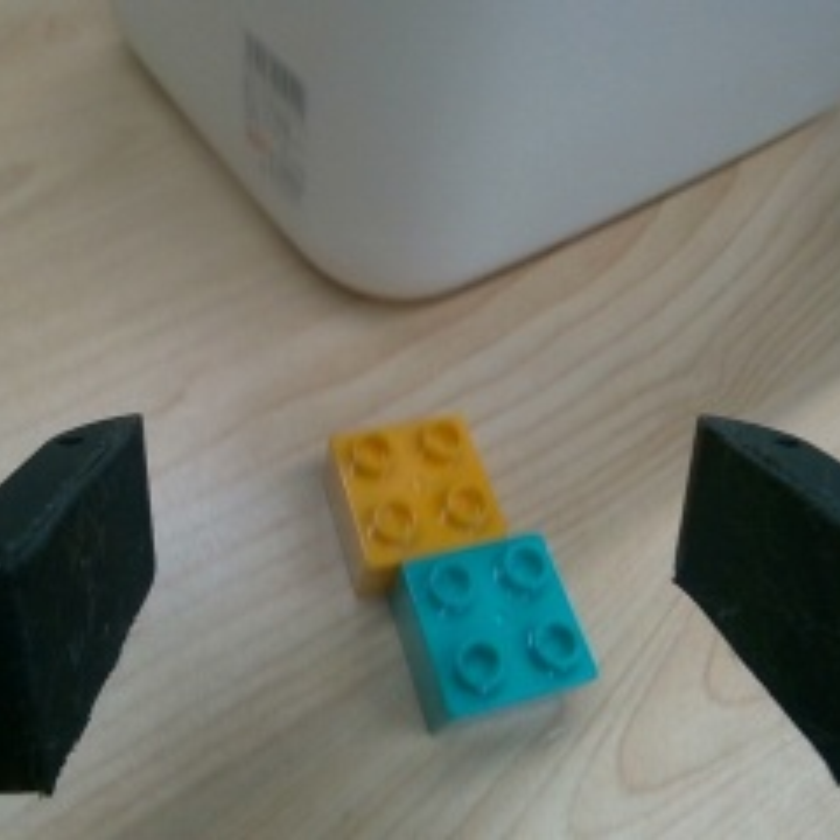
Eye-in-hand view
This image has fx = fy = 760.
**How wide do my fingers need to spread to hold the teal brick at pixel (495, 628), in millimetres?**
approximately 34 millimetres

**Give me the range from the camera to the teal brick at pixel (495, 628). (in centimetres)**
approximately 15 centimetres

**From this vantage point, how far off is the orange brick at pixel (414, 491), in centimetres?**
approximately 16 centimetres

